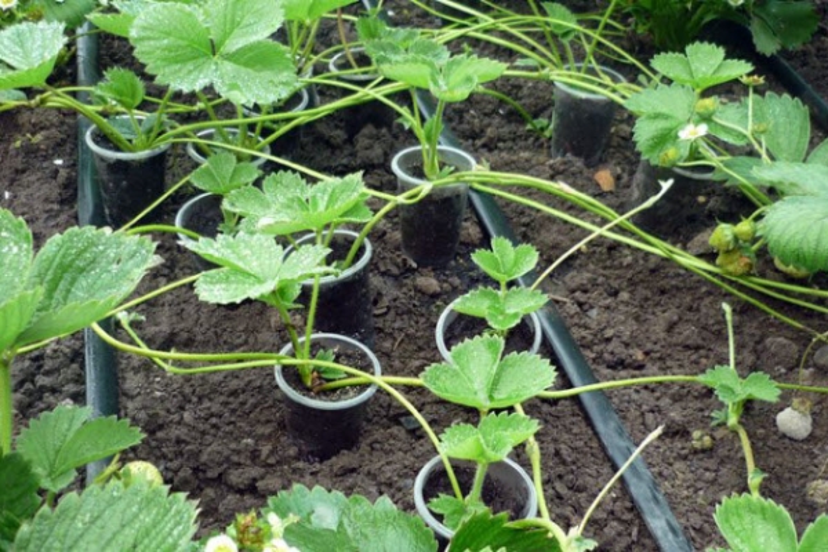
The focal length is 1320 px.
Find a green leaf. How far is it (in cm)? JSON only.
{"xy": [301, 203], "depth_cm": 93.6}
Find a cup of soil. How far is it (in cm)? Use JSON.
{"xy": [327, 407], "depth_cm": 97.5}
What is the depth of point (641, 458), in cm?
103.3
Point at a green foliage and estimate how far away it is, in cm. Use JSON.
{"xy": [255, 269], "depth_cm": 88.0}
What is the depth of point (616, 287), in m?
1.209
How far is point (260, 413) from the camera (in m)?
1.057
